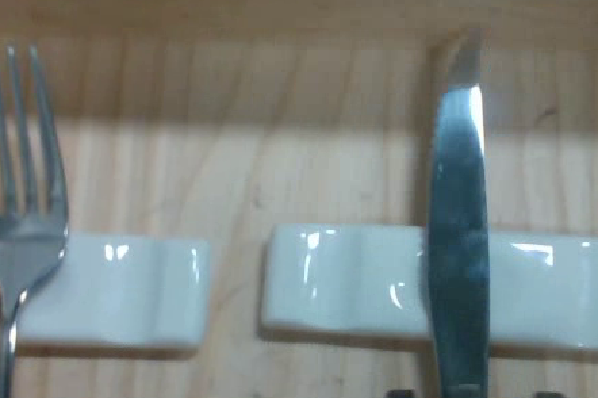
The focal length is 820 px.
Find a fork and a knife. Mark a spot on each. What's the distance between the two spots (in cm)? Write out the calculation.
Fork: at (8, 234), depth ~ 23.1 cm
Knife: at (460, 263), depth ~ 22.9 cm
Difference in the image plane ~ 12.7 cm
Depth difference = 23.1 - 22.9 = 0.2 cm
Distance = sqrt(difference in the image plane**2 + depth difference**2) = sqrt(12.7**2 + 0.2**2) = 12.7 cm
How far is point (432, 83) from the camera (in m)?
0.250
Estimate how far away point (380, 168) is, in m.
0.244
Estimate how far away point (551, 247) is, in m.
0.233
